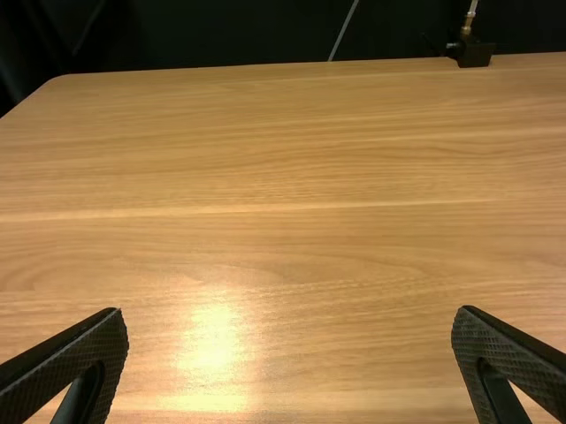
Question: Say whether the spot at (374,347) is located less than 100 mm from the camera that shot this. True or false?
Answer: False

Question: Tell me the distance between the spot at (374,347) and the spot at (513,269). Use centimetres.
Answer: Roughly 12.5 cm in a straight line.

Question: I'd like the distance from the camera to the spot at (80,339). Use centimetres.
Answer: The camera is 7.0 cm from the spot at (80,339).

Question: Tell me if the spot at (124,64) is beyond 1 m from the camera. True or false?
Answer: False

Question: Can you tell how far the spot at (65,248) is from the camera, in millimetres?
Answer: 288 mm.

